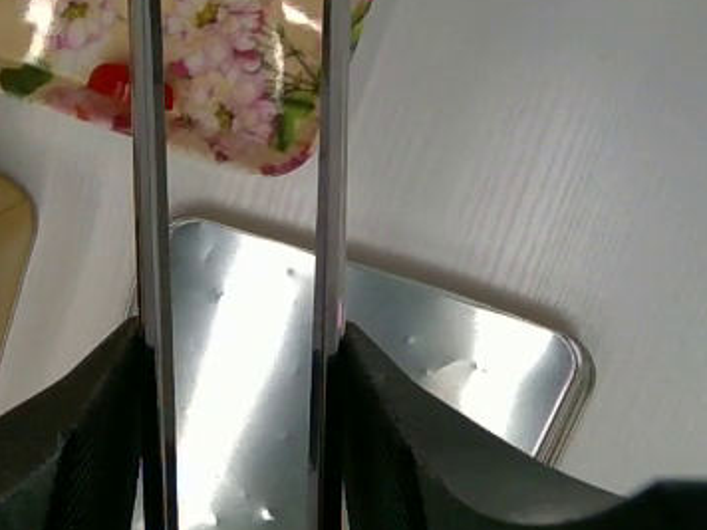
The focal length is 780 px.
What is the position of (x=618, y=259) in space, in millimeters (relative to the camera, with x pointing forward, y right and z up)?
(309, 99, 3)

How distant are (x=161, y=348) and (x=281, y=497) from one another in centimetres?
22.0

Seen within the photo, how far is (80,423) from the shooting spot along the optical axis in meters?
0.091

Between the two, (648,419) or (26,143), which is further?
(648,419)

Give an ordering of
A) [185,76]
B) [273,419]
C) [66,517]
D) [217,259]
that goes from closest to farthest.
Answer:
[66,517], [185,76], [217,259], [273,419]

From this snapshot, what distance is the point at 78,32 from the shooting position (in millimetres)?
281

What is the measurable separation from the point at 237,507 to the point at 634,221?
0.205m

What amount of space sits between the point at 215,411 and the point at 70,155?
12.5 cm

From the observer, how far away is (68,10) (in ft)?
0.913

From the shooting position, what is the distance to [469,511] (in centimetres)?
6.5

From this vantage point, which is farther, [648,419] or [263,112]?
[648,419]

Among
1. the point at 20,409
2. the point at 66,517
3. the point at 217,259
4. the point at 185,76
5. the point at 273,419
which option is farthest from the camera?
the point at 273,419

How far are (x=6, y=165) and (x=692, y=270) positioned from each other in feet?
0.889

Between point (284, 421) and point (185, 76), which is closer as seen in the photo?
point (185, 76)

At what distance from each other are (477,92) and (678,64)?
0.227ft

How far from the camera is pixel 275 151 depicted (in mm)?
290

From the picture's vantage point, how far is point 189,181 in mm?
302

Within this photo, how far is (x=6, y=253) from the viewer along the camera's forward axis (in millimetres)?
287

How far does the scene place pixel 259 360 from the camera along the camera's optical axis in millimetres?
325

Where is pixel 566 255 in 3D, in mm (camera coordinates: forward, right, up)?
(309, 80, 4)

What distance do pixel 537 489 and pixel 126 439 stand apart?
5.8cm

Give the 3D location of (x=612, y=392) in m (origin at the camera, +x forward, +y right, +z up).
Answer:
(0.327, 0.102, -0.051)

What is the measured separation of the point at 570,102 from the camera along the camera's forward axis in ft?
0.952
